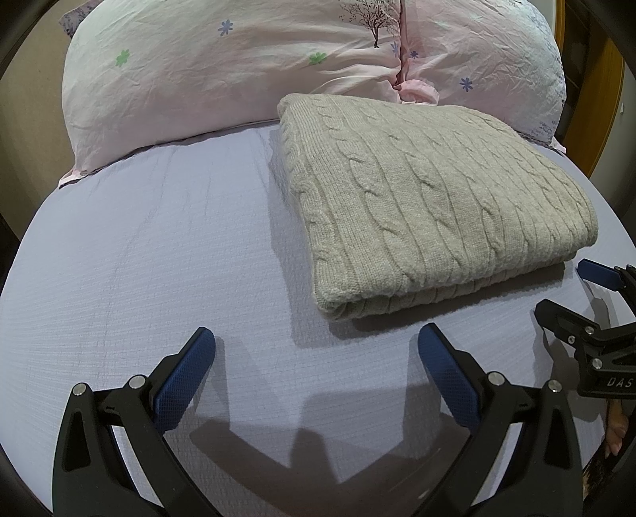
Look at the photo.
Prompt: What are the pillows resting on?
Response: The bed

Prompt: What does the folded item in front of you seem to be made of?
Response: Cable-knit yarn

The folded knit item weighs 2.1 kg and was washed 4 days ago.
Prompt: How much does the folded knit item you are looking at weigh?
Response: 2.1 kg

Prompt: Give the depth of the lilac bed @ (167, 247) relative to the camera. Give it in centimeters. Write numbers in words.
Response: fourteen centimetres

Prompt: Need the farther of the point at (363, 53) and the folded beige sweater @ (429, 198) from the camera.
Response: the point at (363, 53)

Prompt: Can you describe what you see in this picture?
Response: A folded beige cable-knit item lies on a pale lilac bed in front of two patterned pillows, with black and blue gripper fingers at the bottom and another black gripper at the right edge.

